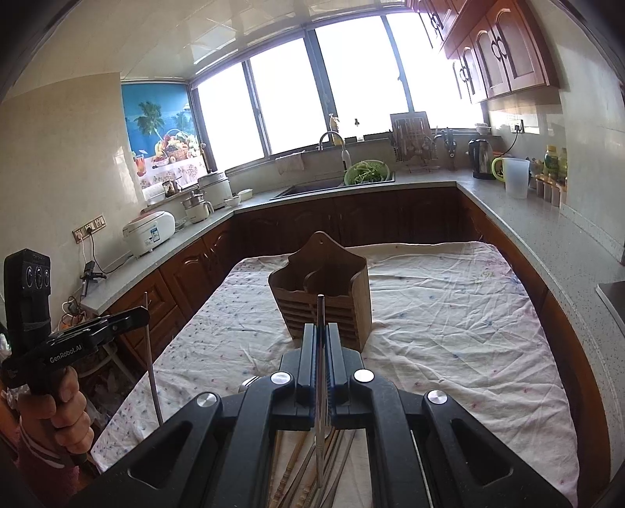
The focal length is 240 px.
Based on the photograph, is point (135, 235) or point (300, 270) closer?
point (300, 270)

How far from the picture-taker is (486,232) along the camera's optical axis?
0.723 m

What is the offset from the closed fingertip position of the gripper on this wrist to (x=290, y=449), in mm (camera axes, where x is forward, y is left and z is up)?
(119, 36, -201)

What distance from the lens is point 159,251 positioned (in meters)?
1.153

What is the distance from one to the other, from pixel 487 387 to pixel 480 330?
0.115m

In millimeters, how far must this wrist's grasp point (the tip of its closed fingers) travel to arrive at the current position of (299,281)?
297

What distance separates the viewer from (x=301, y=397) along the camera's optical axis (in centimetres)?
7.3

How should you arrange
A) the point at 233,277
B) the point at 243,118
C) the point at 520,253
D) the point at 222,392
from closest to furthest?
1. the point at 222,392
2. the point at 520,253
3. the point at 233,277
4. the point at 243,118

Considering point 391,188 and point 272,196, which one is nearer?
point 391,188

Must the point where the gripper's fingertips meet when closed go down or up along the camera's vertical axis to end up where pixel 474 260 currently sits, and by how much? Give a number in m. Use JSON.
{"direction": "up", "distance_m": 0.055}

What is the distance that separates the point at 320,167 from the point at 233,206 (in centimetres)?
73.7

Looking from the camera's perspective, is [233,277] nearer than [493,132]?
Yes

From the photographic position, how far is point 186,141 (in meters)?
1.872

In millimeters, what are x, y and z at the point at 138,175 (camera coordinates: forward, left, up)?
(1411, 1421, 734)

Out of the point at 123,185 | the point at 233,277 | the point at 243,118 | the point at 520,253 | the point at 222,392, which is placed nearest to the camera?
the point at 222,392

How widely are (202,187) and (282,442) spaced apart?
6.331 feet

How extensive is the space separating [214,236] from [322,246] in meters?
1.230

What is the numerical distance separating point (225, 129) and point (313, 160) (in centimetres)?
108.4

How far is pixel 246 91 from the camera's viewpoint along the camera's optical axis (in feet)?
5.760

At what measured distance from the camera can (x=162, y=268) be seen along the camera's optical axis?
1.037 metres

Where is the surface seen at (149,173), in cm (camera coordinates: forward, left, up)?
(151.7, 138.5, 78.0)

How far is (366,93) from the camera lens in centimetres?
154.3

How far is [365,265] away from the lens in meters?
0.359

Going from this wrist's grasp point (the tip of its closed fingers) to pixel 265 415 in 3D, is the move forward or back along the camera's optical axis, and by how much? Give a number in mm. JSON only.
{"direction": "back", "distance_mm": 69}

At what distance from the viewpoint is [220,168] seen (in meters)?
2.239

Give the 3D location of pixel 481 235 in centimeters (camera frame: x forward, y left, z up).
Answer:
(77.9, -64.3, 12.9)

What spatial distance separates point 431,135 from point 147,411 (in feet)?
6.090
